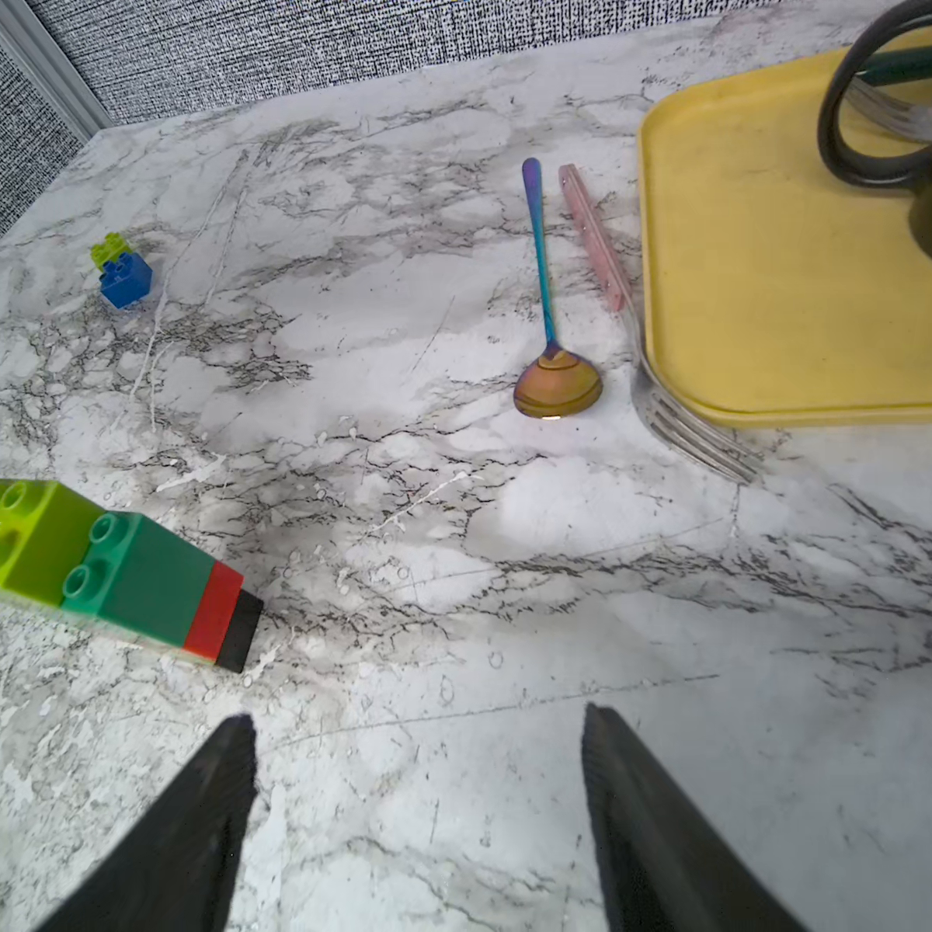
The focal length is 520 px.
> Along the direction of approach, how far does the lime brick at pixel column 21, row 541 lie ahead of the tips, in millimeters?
approximately 62 mm
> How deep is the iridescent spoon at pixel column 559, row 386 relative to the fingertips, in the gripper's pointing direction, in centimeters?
approximately 16.2 cm
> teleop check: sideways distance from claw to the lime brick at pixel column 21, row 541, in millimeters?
116 mm to the left
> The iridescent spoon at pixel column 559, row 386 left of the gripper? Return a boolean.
false
